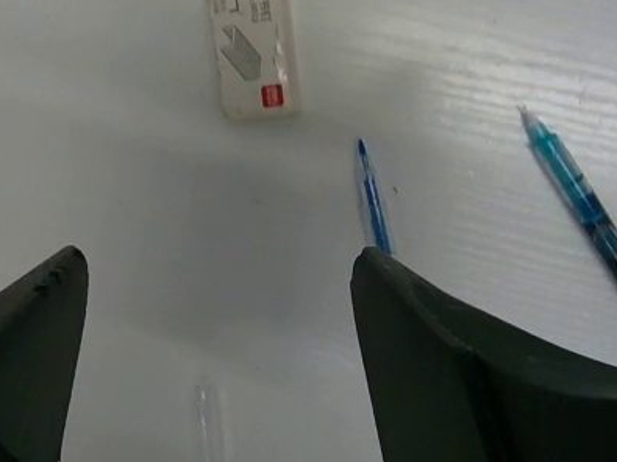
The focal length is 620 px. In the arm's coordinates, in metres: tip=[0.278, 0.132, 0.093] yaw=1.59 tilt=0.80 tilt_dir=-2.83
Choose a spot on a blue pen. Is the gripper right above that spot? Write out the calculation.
Blue pen: pixel (564, 172)
Spot straight below the gripper: (293, 199)
Gap right in the picture ≈ 0.099 m
Gap up in the picture ≈ 0.013 m
Picture right, in the arm's axes = (cos(yaw), sin(yaw)) = (cos(1.59), sin(1.59)) = (-0.019, 1.000)
Picture up, in the arm's axes = (-sin(yaw), cos(yaw)) = (-1.000, -0.019)
Move = gap right × picture right + gap up × picture up = 0.099 × (-0.019, 1.000) + 0.013 × (-1.000, -0.019) = (-0.015, 0.099) m
Goal = tip + move = (0.278, 0.132) + (-0.015, 0.099) = (0.263, 0.231) m
Distance to move = √((-0.015)² + 0.099²) = 0.100 m
Lined up (within 0.02 m)? 0.100 ≥ 0.02, so no
